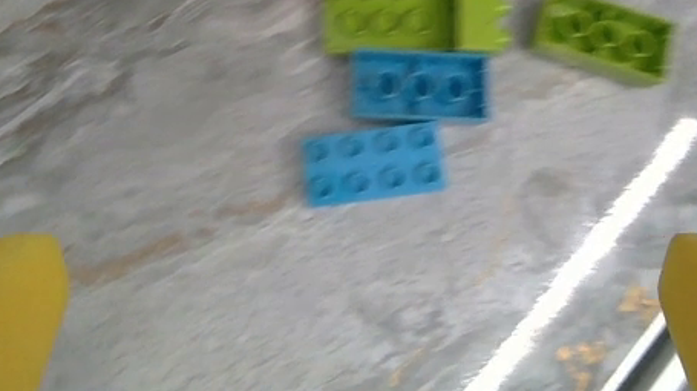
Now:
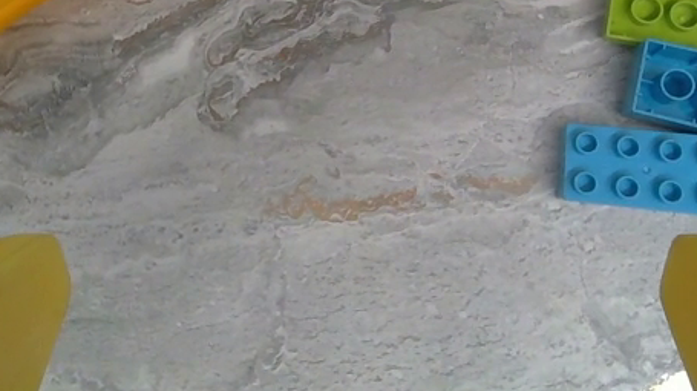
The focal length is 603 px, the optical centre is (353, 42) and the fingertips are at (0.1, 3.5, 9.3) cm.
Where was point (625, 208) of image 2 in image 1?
[365, 202]
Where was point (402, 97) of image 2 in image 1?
[152, 145]
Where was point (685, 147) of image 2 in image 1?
[401, 138]
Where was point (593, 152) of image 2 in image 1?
[326, 159]
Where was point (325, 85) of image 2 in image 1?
[73, 149]
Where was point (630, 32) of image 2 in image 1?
[344, 46]
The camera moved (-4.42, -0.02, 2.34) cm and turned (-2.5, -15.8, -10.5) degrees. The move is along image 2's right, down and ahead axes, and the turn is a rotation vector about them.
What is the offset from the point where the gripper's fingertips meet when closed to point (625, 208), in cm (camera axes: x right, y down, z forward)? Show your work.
Match in image 1: (365, 202)
Lens distortion: small
With the camera's turn undone = (365, 202) rotated by (2.5, 15.8, 10.5) degrees = (506, 195)
Parallax in x = 506 - 625 = -119 px
Pixels from centre = 506 - 353 = 153 px
Depth = (focal length × move right - pixels from centre × move ahead) / parallax = (603 × (-4.42) - 153 × 2.34) / (-119) = (-2665.26 - 358.02) / (-119) = -3023.28 / (-119) = 25.4 cm
Right of the camera = (x - centre x) × depth / focal length = (625 - 353) × 25.4 / 603 = 11.5 cm
Down from the camera = (y - centre y) × depth / focal length = (208 - 42) × 25.4 / 603 = 7.0 cm
Offset = (right, down, depth) - fingertips = (11.5, 7.0, 25.4) - (0.1, 3.5, 9.3) = (11.4, 3.5, 16.1) cm
Between the fingers? no
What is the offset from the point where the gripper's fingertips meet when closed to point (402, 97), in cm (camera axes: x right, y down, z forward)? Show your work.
Match in image 1: (152, 145)
Lens distortion: small
With the camera's turn undone = (152, 145) rotated by (2.5, 15.8, 10.5) degrees = (313, 92)
Parallax in x = 313 - 402 = -89 px
Pixels from centre = 313 - 353 = -40 px
Depth = (focal length × move right - pixels from centre × move ahead) / parallax = (603 × (-4.42) - (-40) × 2.34) / (-89) = (-2665.26 - (-93.6)) / (-89) = -2571.66 / (-89) = 28.9 cm
Right of the camera = (x - centre x) × depth / focal length = (402 - 353) × 28.9 / 603 = 2.3 cm
Down from the camera = (y - centre y) × depth / focal length = (97 - 42) × 28.9 / 603 = 2.6 cm
Offset = (right, down, depth) - fingertips = (2.3, 2.6, 28.9) - (0.1, 3.5, 9.3) = (2.2, -0.9, 19.6) cm
Between the fingers? no
